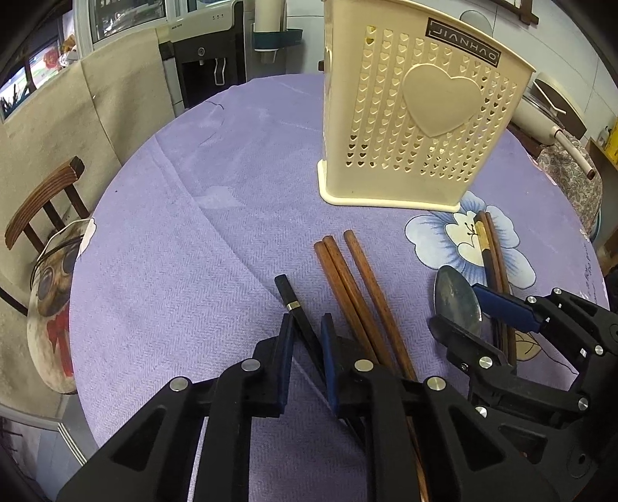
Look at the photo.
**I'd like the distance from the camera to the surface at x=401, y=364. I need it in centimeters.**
11.5 cm

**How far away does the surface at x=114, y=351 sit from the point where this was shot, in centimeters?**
10.9 cm

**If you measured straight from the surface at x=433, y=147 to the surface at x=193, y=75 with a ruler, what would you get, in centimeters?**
90.2 cm

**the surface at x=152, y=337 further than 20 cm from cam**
no

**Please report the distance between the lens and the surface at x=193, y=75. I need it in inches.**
23.1 in

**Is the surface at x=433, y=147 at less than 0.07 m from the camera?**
no

